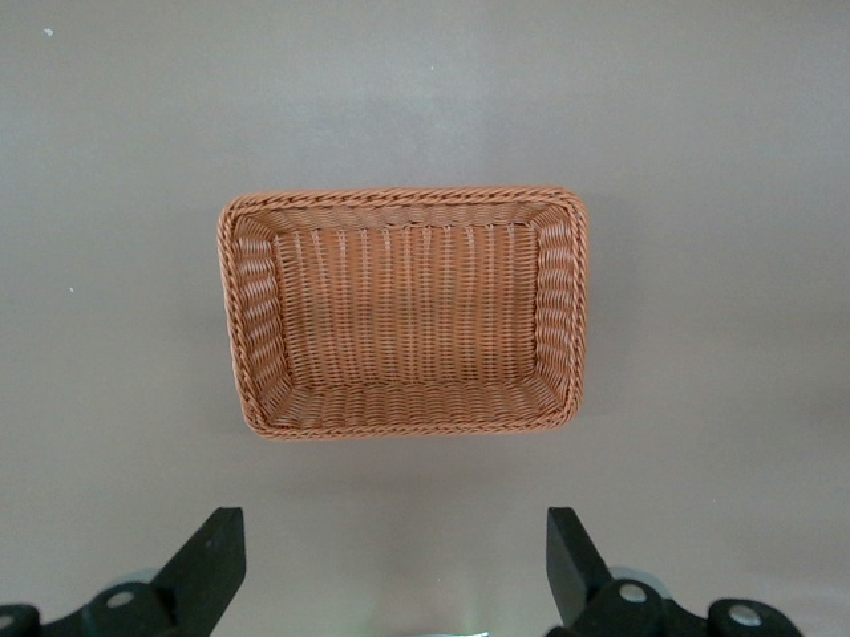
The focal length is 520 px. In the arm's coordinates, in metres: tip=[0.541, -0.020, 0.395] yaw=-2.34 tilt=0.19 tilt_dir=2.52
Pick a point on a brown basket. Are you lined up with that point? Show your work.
Brown basket: at (393, 312)
Where the gripper would land: (408, 282)
Offset right in the image ≈ -0.016 m
Offset up in the image ≈ -0.032 m
Image right, in the arm's axes = (cos(yaw), sin(yaw)) = (cos(-2.34), sin(-2.34)) = (-0.696, -0.718)
Image up, in the arm's axes = (-sin(yaw), cos(yaw)) = (0.718, -0.696)
Move = offset right · image right + offset up · image up = -0.016 · (-0.696, -0.718) + (-0.032) · (0.718, -0.696) = (-0.012, 0.034) m
New position = tip + move = (0.541, -0.020) + (-0.012, 0.034) = (0.529, 0.014) m
Distance to move = √((-0.012)² + 0.034²) = 0.036 m
Lined up (within 0.02 m)? 0.036 ≥ 0.02, so no
